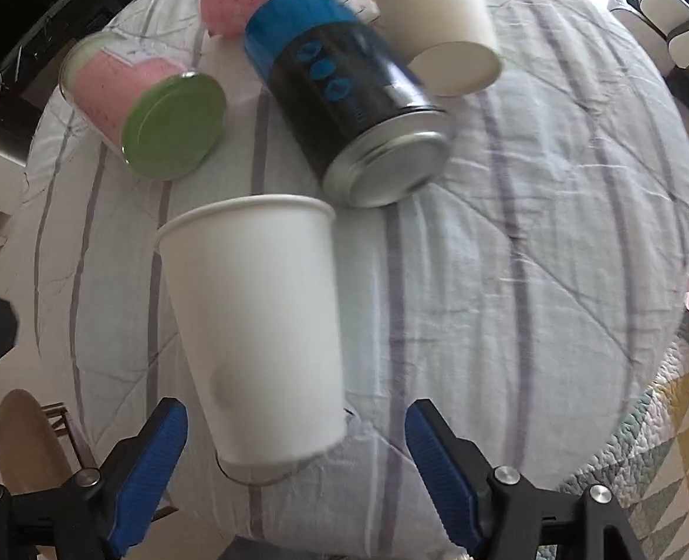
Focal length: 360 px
Please tell me the depth of pixel (49,230) as seen from the camera. In centimetres, please. Tell me briefly.
Around 20.6 cm.
How far off is pixel (263,36) from whoever took this picture (centimetres)? Tell me briefly.
14.4 cm.
What is the depth value of pixel (121,350) (centimetres)? Tell me briefly.
Looks like 17.5 cm.
Is pixel (101,365) more distant from the camera than 40 cm?
No
what is distance of pixel (476,367) to the camera
In centimetres, please. Answer in a sentence.
Its depth is about 14.9 cm.
Please estimate how far pixel (101,365) lies from pixel (263,36). In centimetres, please. Tell me briefly.
Around 20.4 cm.
Is pixel (113,273) less than 8 cm away from where the picture was taken?
No
What depth would a depth sensor at the camera report for pixel (570,115) (centimetres)? Answer in a sentence.
Its depth is about 16.5 cm.
